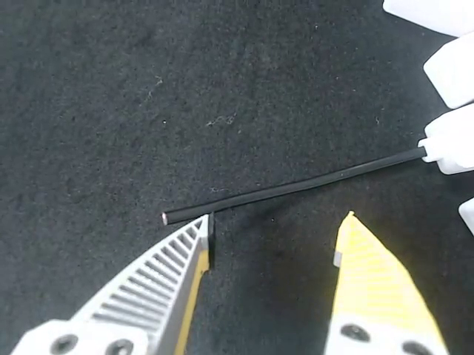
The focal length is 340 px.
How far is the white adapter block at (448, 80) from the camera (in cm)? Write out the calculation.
Physical span ≈ 3.1 cm
Opposite edges: (448, 42), (448, 106)
Span in the image = 106 - 42 = 64 px
Depth = focal length × physical span / span in the image = 340 × 3.1 / 64 = 16.5 cm
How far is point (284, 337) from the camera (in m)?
0.153
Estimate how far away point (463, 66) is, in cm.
15.9
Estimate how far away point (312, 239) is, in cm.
16.1
